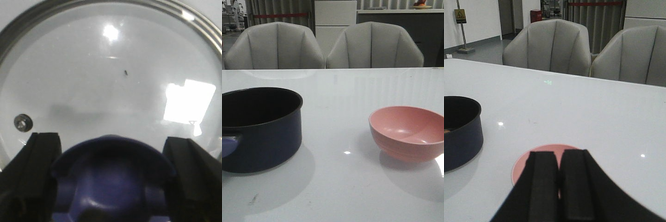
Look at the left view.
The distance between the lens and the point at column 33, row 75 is 14.1 centimeters.
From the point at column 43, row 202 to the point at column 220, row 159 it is 13.1 centimeters.
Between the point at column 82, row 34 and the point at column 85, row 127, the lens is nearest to the point at column 82, row 34.
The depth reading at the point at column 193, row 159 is 9.6 centimeters.
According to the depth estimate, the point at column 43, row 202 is 7.8 centimeters from the camera.
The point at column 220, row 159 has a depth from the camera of 16.3 centimeters.
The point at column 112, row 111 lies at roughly 15.3 centimeters from the camera.
